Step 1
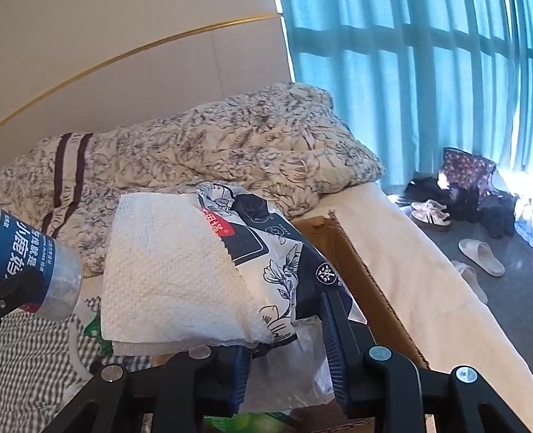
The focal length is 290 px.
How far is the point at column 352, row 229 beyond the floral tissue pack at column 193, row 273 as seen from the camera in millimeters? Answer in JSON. {"answer_mm": 500}
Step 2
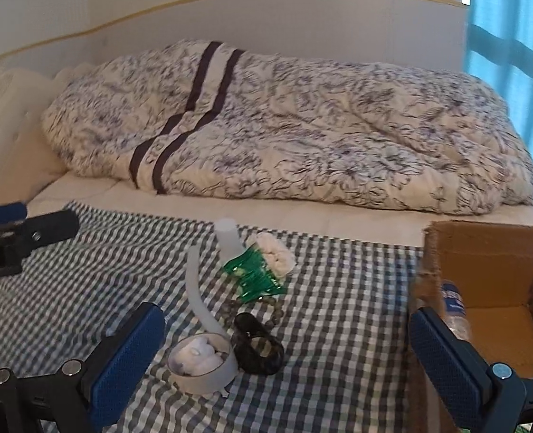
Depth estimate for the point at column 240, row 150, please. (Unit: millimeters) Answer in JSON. {"answer_mm": 709}
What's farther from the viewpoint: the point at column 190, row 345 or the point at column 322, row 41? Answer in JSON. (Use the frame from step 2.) {"answer": "point at column 322, row 41"}
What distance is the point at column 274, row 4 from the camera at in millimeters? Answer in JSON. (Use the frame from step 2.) {"answer_mm": 1064}
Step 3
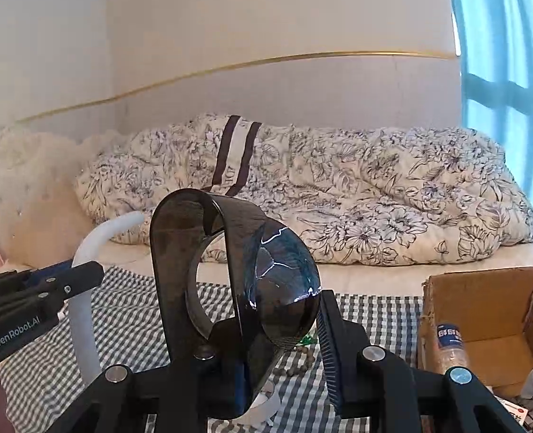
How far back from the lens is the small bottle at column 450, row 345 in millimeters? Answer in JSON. {"answer_mm": 333}
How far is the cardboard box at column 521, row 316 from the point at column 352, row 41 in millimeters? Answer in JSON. {"answer_mm": 1291}
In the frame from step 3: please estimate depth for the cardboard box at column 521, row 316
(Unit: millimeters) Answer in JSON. {"answer_mm": 328}
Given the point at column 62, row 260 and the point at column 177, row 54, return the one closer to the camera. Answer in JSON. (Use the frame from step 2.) {"answer": "point at column 62, row 260"}
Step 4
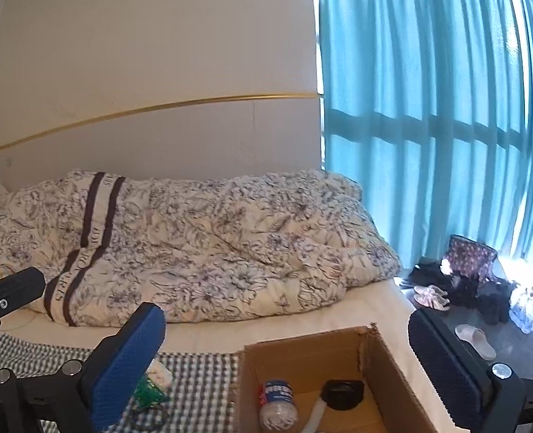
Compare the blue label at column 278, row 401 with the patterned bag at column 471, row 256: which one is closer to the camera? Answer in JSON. {"answer": "blue label"}
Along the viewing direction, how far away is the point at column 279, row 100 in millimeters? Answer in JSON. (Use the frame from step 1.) {"answer_mm": 871}
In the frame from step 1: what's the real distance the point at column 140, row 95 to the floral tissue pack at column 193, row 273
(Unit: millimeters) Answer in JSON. {"answer_mm": 1405}
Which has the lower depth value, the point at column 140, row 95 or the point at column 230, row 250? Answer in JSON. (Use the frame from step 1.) {"answer": "point at column 230, row 250"}
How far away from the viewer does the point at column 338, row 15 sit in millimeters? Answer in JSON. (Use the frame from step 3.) {"answer_mm": 1124}
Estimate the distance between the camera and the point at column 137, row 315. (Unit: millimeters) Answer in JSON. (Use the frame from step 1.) {"answer_mm": 89}
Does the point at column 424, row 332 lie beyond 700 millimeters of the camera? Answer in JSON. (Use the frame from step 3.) {"answer": false}
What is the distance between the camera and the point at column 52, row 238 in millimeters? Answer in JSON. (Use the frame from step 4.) {"answer_mm": 925}
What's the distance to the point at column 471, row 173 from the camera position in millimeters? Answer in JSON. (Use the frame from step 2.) {"answer_mm": 493}
